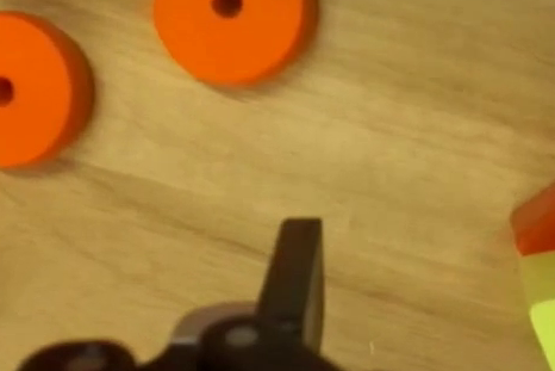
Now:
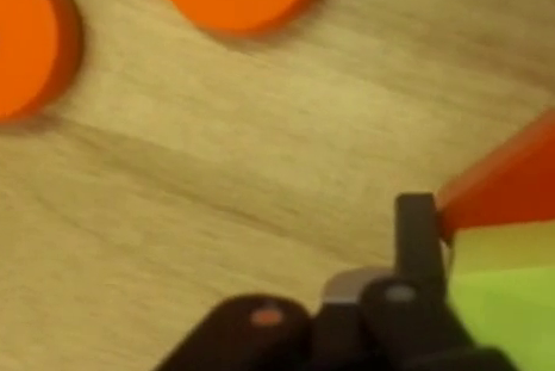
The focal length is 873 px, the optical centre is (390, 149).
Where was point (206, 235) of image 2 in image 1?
[209, 265]
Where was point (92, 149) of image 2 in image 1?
[104, 189]
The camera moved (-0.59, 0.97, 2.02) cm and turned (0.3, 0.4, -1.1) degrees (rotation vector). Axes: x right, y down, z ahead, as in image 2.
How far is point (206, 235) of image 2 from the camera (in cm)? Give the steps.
Match in image 1: (209, 265)
Lens distortion: small
Without the rotation = (209, 265) rotated by (-0.3, -0.4, 1.1) degrees = (200, 266)
Shift in y = 266 − 235 = 31 px
Pixels from centre = 266 − 149 = 117 px
Depth = (focal length × move down − pixels from centre × move ahead) ÷ shift = (873 × 0.97 − 117 × 2.02) ÷ 31 = (846.81 − 236.34) ÷ 31 = 610.47 ÷ 31 = 19.7 cm
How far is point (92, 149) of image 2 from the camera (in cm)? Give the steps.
Match in image 1: (104, 189)
Lens distortion: small
Without the rotation = (104, 189) rotated by (-0.3, -0.4, 1.1) degrees = (96, 188)
Shift in y = 188 − 149 = 39 px
Pixels from centre = 188 − 149 = 39 px
Depth = (focal length × move down − pixels from centre × move ahead) ÷ shift = (873 × 0.97 − 39 × 2.02) ÷ 39 = (846.81 − 78.78) ÷ 39 = 768.03 ÷ 39 = 19.7 cm
